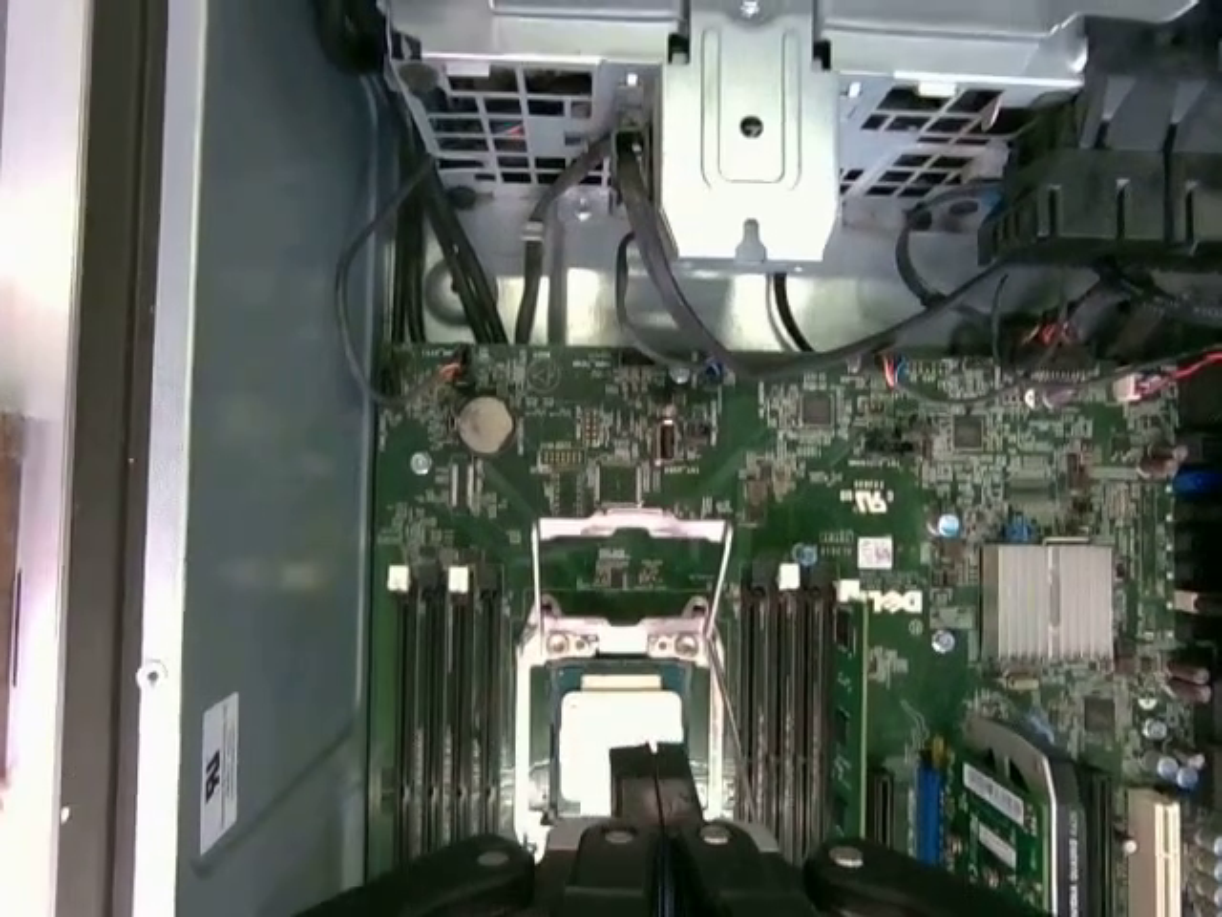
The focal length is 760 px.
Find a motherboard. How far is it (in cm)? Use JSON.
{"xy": [888, 597], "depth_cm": 28.2}
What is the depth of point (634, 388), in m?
0.281
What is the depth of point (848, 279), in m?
0.300
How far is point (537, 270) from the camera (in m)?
0.295
